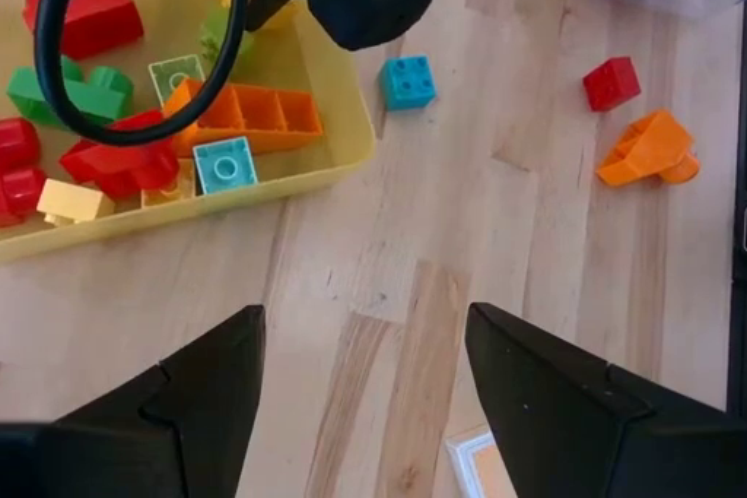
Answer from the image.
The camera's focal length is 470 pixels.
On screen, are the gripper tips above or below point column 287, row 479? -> Above.
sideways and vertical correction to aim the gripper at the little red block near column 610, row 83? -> Right 21.5 cm, then up 4.5 cm.
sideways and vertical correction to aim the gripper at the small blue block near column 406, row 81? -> Right 4.5 cm, then up 4.7 cm.
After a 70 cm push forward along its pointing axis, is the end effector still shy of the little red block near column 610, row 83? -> No.
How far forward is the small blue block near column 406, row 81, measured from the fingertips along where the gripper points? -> 26.3 cm.
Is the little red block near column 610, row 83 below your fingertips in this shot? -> No.
